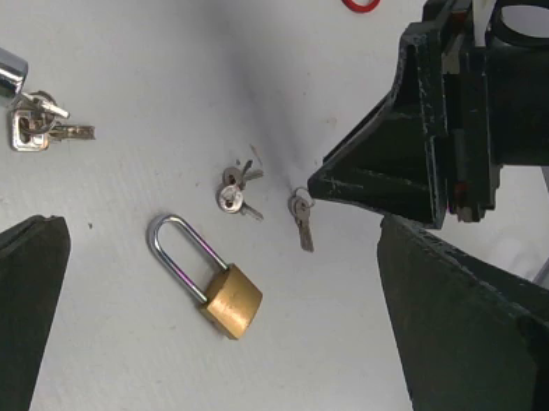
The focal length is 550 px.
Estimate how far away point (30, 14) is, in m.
0.247
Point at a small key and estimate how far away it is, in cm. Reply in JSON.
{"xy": [299, 208], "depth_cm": 34.6}
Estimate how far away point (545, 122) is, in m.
0.229
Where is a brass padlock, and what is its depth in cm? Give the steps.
Pixel: (232, 299)
Edge pixels: (152, 222), (251, 321)
Size in pixels = sqrt((251 - 152)^2 + (321 - 222)^2) = 140 px
Real size ≈ 7.4 cm
Depth = focal length * real size / size in pixels = 550 * 7.4 / 140 = 29.1 cm
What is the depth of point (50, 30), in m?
0.253
